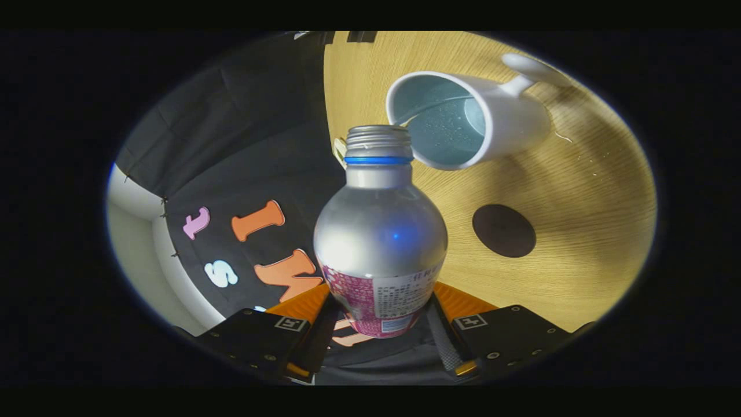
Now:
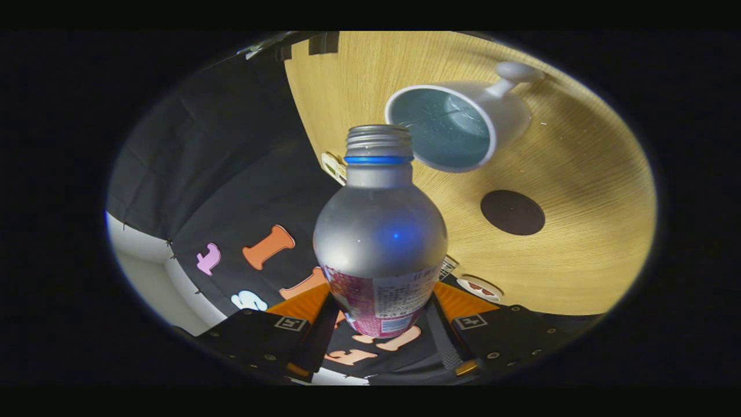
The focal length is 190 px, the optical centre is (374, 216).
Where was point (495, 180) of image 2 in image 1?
[493, 193]
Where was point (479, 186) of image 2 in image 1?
[475, 197]
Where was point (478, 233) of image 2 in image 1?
[463, 246]
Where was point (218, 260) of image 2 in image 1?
[205, 225]
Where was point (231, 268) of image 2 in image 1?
[215, 235]
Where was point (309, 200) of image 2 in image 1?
[310, 182]
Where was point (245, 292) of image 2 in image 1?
[220, 262]
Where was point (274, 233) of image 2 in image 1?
[267, 207]
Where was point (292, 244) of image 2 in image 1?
[281, 221]
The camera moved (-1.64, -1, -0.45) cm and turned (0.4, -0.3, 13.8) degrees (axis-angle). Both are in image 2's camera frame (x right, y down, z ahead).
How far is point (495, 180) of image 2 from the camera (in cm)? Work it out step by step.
Match in image 1: (493, 193)
Lens distortion: too large to triangulate
Depth by eye: about 16.1 cm
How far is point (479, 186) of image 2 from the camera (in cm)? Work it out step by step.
Match in image 1: (475, 197)
Lens distortion: too large to triangulate
Depth by eye: about 18.6 cm
